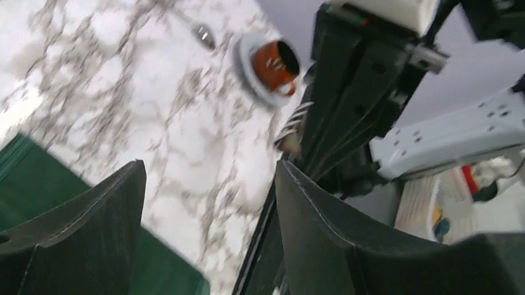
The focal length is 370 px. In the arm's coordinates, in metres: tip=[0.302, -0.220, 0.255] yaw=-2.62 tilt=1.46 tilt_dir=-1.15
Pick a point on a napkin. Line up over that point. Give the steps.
Napkin: at (23, 182)
Going straight down, the gripper lands at: (14, 254)
Error right in the picture ≈ -0.015 m (measured in the arm's xy plane; from this camera angle, the point appears right of the landing spot)
Error up in the picture ≈ 0.051 m
Picture right, in the arm's axes = (cos(yaw), sin(yaw)) = (cos(-2.62), sin(-2.62)) = (-0.867, -0.498)
Picture up, in the arm's axes = (-sin(yaw), cos(yaw)) = (0.498, -0.867)
Move = error right * picture right + error up * picture up = -0.015 * (-0.867, -0.498) + 0.051 * (0.498, -0.867) = (0.038, -0.037) m
Goal = tip + move = (0.302, -0.220) + (0.038, -0.037) = (0.340, -0.257) m
Length of the move = sqrt(0.038^2 + (-0.037)^2) = 0.053 m
Lined up before the move (within 0.02 m)? 0.053 >= 0.02, so no
